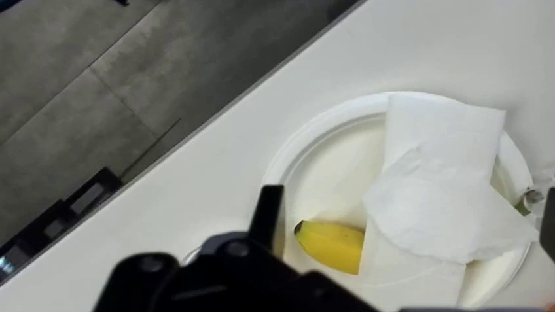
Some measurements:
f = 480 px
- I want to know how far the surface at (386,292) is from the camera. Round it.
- The depth of the surface at (386,292) is 0.4 m.
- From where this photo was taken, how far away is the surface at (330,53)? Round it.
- The image puts the surface at (330,53) at a depth of 0.4 m.
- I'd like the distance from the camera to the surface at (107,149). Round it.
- The distance between the lens and the surface at (107,149) is 1.5 m.
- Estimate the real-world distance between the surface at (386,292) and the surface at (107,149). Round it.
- The 3D distance between the surface at (386,292) and the surface at (107,149) comes to 1.3 m.
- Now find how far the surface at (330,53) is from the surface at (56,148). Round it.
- A straight line from the surface at (56,148) to the surface at (330,53) would be 1.4 m long.
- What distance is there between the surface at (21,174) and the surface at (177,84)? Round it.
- Between the surface at (21,174) and the surface at (177,84), the distance is 0.6 m.
